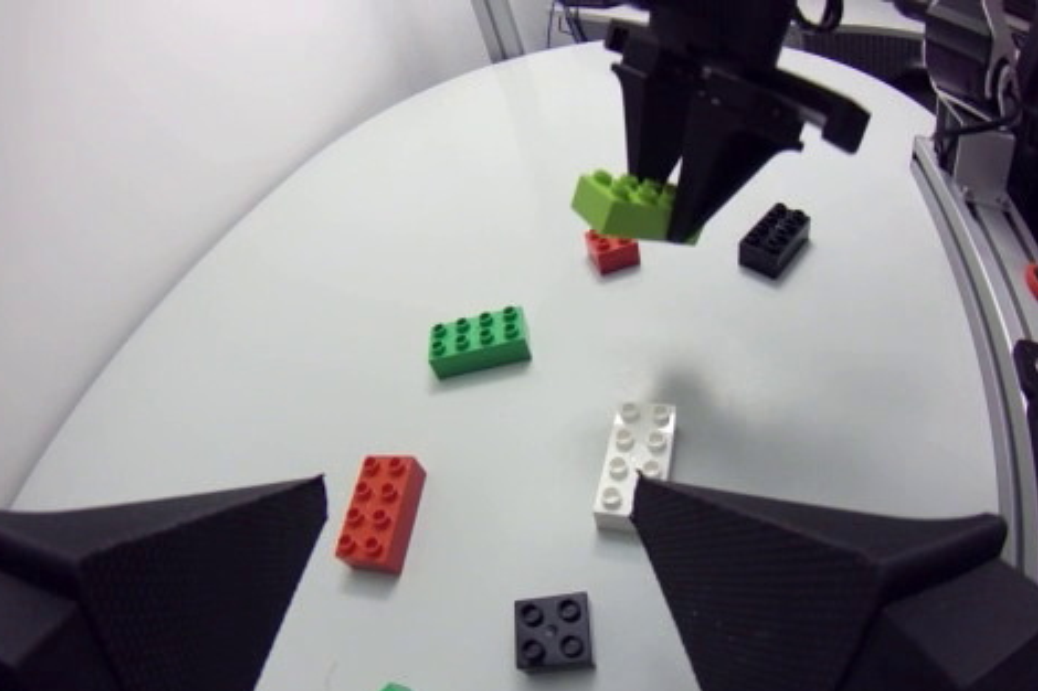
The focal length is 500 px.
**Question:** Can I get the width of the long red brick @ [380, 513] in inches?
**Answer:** 1.4 inches

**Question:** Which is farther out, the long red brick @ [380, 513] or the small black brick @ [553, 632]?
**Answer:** The long red brick

